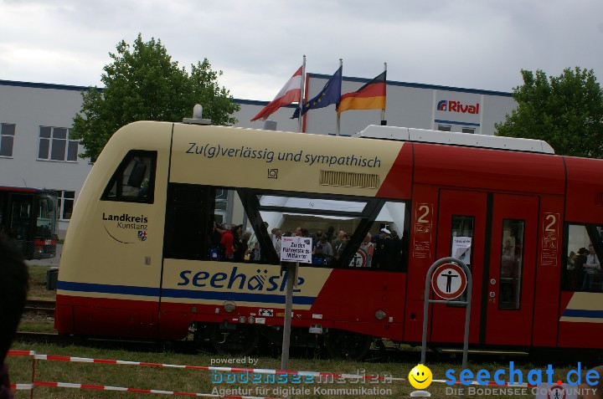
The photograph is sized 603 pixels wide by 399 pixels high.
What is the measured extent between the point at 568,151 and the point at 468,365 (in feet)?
51.2

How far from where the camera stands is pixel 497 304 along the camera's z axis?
34.7 feet

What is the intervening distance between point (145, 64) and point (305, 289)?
2190 cm

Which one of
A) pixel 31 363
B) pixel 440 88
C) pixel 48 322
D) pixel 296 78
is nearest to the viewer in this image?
pixel 31 363

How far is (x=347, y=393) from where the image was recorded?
7.66 metres

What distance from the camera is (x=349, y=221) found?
1032 cm

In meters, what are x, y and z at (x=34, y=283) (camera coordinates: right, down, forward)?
(-7.55, 2.37, 18.47)

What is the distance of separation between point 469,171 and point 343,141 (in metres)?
2.11

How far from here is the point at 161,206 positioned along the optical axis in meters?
10.0

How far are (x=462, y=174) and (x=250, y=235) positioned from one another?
359cm

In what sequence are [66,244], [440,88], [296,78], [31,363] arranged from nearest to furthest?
[31,363]
[66,244]
[296,78]
[440,88]

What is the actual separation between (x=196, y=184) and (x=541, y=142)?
20.2 ft

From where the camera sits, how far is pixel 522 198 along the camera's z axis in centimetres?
1077

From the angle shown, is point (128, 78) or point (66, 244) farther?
point (128, 78)

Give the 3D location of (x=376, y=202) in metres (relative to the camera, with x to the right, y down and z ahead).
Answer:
(1.20, 0.04, 10.46)

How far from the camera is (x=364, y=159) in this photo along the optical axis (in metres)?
10.5

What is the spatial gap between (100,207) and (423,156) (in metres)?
5.16

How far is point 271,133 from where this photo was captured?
10.5 meters

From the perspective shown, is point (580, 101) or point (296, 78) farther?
point (580, 101)

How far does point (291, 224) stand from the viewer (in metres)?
10.2

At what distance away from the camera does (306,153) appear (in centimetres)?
1041

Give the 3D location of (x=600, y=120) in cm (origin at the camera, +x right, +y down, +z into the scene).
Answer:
(1093, -288, 2389)

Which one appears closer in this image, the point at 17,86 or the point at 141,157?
the point at 141,157
